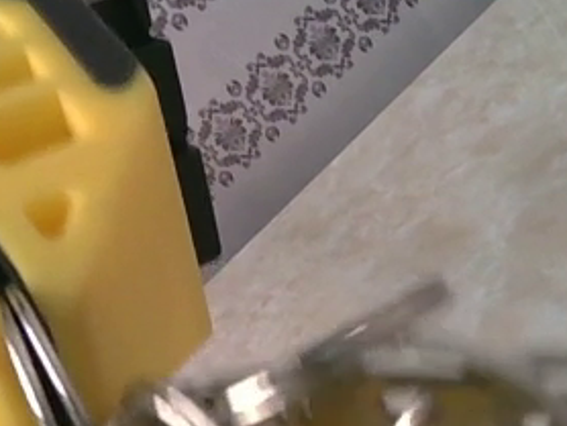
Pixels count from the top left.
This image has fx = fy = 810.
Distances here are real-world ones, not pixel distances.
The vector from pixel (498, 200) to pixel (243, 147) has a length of 296 millimeters.
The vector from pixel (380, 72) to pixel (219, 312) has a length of 291 millimeters.
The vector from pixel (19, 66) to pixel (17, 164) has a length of 20 millimeters.
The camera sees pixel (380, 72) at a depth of 798 millimeters.
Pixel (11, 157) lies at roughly 86 millimeters from the camera.
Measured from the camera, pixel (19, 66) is 95 millimeters away.
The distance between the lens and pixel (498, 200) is 527 millimeters.
